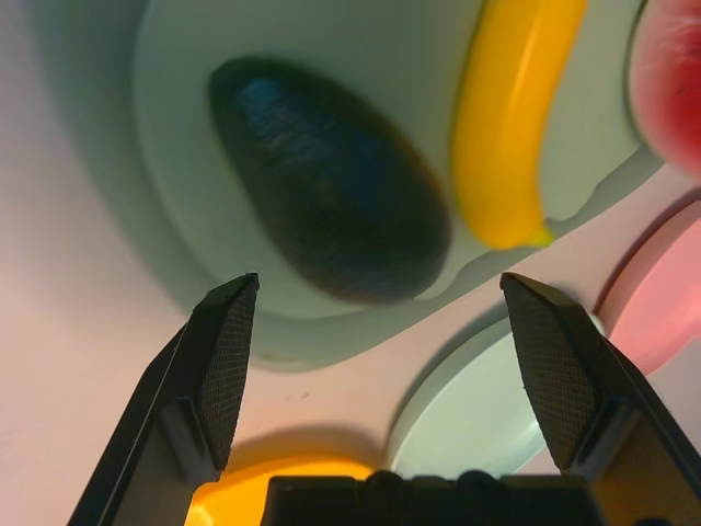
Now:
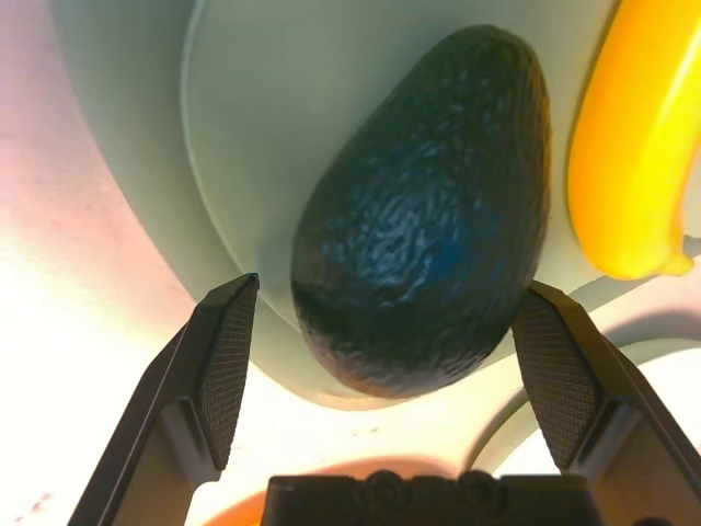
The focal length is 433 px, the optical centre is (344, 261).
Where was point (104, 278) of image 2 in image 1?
[50, 247]
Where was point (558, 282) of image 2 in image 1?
[454, 256]
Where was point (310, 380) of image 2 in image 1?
hidden
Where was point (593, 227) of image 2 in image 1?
[474, 204]
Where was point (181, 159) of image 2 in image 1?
[126, 138]
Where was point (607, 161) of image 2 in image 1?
[480, 149]
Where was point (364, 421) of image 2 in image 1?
[294, 387]
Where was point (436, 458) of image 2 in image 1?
[361, 423]
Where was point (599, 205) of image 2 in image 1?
[477, 185]
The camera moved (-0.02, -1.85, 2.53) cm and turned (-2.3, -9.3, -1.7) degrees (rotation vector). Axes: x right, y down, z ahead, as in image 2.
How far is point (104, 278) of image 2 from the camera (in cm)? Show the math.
Match in image 1: (50, 247)
Lens distortion: small
With the camera's turn undone = (50, 247) rotated by (2.3, 9.3, 1.7) degrees = (143, 225)
Disparity in y = 225 - 278 = -53 px
Pixels from centre = 225 - 261 = -36 px
Depth = (focal length * move down - pixels from centre * move ahead) / disparity = (433 * (-1.85) - (-36) * 2.53) / (-53) = (-801.05 - (-91.08)) / (-53) = -709.97 / (-53) = 13.4 cm
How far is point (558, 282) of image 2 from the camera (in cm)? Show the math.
Match in image 1: (454, 256)
Lens distortion: small
With the camera's turn undone = (454, 256) rotated by (2.3, 9.3, 1.7) degrees = (533, 242)
Disparity in y = 242 - 282 = -40 px
Pixels from centre = 242 - 261 = -19 px
Depth = (focal length * move down - pixels from centre * move ahead) / disparity = (433 * (-1.85) - (-19) * 2.53) / (-40) = (-801.05 - (-48.07)) / (-40) = -752.98 / (-40) = 18.8 cm
